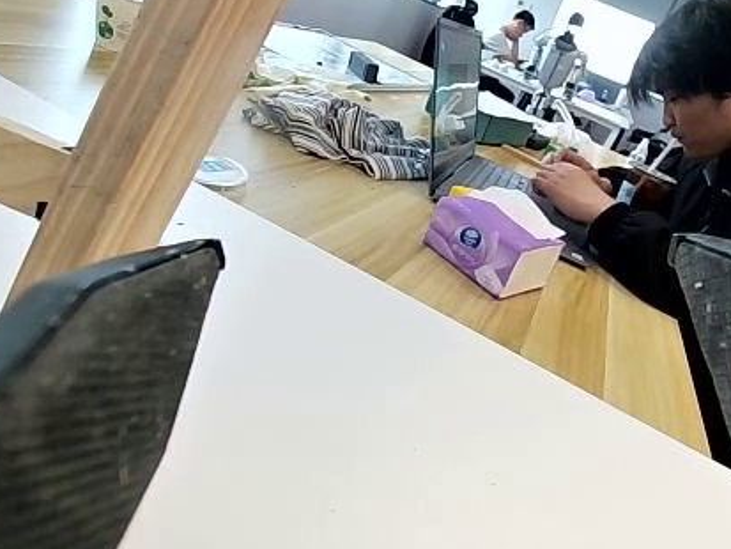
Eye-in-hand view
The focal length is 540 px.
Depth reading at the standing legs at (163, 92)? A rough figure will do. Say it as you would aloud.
seventeen centimetres
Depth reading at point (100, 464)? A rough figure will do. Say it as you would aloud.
seven centimetres
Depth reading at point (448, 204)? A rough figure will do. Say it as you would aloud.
fifty-seven centimetres
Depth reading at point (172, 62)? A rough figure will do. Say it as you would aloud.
seventeen centimetres
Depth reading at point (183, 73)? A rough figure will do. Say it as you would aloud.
seventeen centimetres
